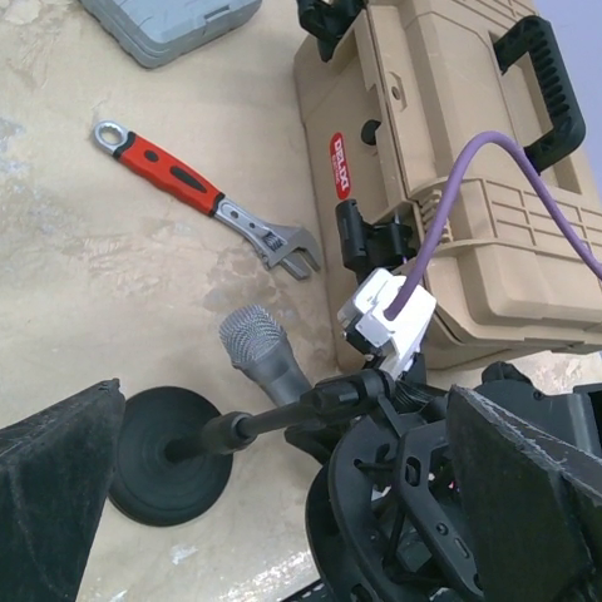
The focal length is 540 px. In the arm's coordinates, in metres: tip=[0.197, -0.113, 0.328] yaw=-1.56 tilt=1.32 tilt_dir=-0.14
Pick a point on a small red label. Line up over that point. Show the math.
Small red label: pixel (341, 166)
Going straight down, the gripper lands at: (84, 495)
Offset right in the image ≈ 0.187 m
Offset up in the image ≈ 0.328 m
Image right, in the arm's axes = (cos(yaw), sin(yaw)) = (cos(-1.56), sin(-1.56)) = (0.011, -1.000)
Image up, in the arm's axes = (-sin(yaw), cos(yaw)) = (1.000, 0.011)
Move = offset right · image right + offset up · image up = 0.187 · (0.011, -1.000) + 0.328 · (1.000, 0.011) = (0.330, -0.183) m
New position = tip + move = (0.197, -0.113) + (0.330, -0.183) = (0.527, -0.296) m
Distance to move = √(0.330² + (-0.183)²) = 0.377 m
Lined up before the move (within 0.02 m)? 0.377 ≥ 0.02, so no
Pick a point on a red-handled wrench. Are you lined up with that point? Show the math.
Red-handled wrench: pixel (207, 195)
Going straight down, the gripper lands at: (84, 495)
Offset right in the image ≈ 0.064 m
Offset up in the image ≈ 0.283 m
Image right, in the arm's axes = (cos(yaw), sin(yaw)) = (cos(-1.56), sin(-1.56)) = (0.011, -1.000)
Image up, in the arm's axes = (-sin(yaw), cos(yaw)) = (1.000, 0.011)
Move = offset right · image right + offset up · image up = 0.064 · (0.011, -1.000) + 0.283 · (1.000, 0.011) = (0.284, -0.061) m
New position = tip + move = (0.197, -0.113) + (0.284, -0.061) = (0.481, -0.174) m
Distance to move = √(0.284² + (-0.061)²) = 0.290 m
Lined up (within 0.02 m)? 0.290 ≥ 0.02, so no
